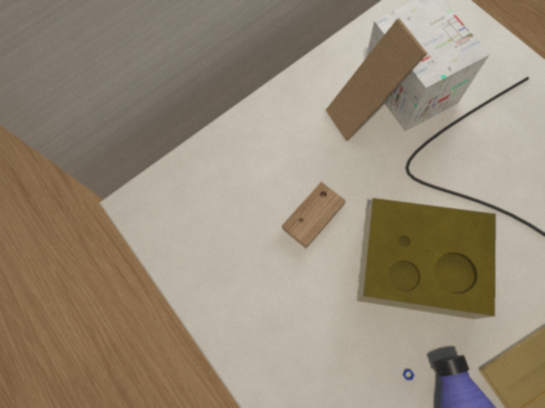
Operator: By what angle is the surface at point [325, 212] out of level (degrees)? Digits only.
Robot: 0
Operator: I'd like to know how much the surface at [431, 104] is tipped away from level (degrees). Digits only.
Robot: 90
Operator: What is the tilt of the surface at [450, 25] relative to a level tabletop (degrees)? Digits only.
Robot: 0
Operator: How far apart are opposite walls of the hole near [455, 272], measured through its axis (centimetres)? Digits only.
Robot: 4.0
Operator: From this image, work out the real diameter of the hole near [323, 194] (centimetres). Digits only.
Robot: 0.8
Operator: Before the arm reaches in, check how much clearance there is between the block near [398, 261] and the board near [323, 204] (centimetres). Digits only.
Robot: 2.6
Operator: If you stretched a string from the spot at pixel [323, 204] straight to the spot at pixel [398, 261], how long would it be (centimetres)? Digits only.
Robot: 10.6
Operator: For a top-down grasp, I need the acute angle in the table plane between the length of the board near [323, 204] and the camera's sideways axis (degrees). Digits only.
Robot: 49
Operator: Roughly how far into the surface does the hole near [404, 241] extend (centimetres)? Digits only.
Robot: 0.4
